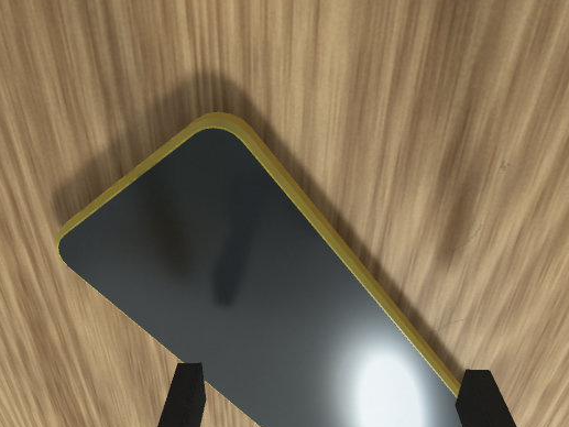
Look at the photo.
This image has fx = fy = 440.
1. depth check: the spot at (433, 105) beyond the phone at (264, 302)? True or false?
false
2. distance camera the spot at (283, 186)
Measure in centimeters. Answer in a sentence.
The camera is separated from the spot at (283, 186) by 11.5 centimeters.
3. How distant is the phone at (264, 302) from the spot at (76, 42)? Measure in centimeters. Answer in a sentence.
Going straight from the spot at (76, 42) to the phone at (264, 302) covers 8.7 centimeters.
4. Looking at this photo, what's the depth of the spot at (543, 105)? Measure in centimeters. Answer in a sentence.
Relative to the camera, the spot at (543, 105) sits at a depth of 10.6 centimeters.
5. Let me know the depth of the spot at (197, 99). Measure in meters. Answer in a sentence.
Measured from the camera, the spot at (197, 99) is 0.114 meters away.
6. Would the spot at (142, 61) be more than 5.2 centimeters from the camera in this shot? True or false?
true
